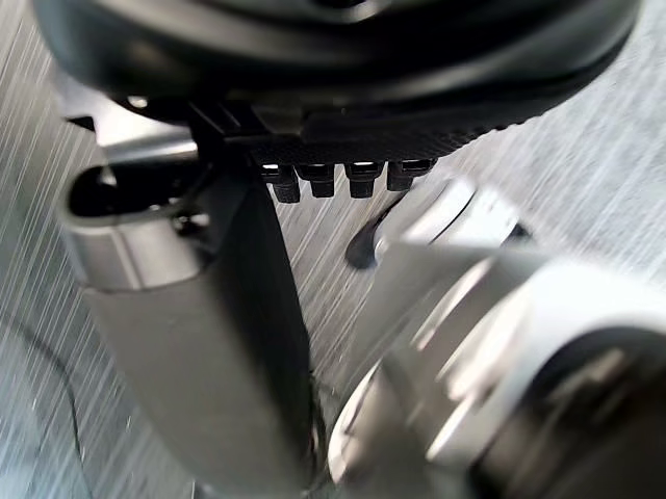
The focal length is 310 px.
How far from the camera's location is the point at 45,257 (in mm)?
712

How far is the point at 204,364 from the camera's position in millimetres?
53

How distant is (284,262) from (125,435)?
0.902m

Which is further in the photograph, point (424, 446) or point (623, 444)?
point (424, 446)

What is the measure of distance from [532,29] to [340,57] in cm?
2.7

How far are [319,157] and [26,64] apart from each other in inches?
39.57

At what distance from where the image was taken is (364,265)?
0.599m

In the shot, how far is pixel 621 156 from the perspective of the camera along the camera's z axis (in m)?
0.516

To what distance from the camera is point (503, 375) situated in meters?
0.114

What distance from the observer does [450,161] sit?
558 millimetres

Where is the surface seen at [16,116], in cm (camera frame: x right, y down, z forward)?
(-73.5, -30.7, 69.8)

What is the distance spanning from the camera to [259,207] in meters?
0.062

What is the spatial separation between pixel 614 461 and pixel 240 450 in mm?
92

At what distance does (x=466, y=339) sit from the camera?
0.138 metres

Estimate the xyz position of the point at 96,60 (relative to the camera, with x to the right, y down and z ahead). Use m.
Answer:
(-0.033, -0.026, 0.043)

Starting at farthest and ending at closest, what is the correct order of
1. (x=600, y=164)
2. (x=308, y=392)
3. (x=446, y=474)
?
(x=600, y=164) > (x=446, y=474) > (x=308, y=392)

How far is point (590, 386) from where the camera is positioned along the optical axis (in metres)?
0.098

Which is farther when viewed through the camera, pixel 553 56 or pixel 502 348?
pixel 502 348

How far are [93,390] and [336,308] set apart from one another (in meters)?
0.608

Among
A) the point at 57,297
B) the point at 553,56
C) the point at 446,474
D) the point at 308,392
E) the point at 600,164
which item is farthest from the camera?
the point at 57,297

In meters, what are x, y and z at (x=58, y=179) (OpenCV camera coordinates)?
(-0.618, -0.160, 0.690)

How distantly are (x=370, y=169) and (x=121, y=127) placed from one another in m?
0.078

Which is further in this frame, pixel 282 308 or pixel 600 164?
pixel 600 164
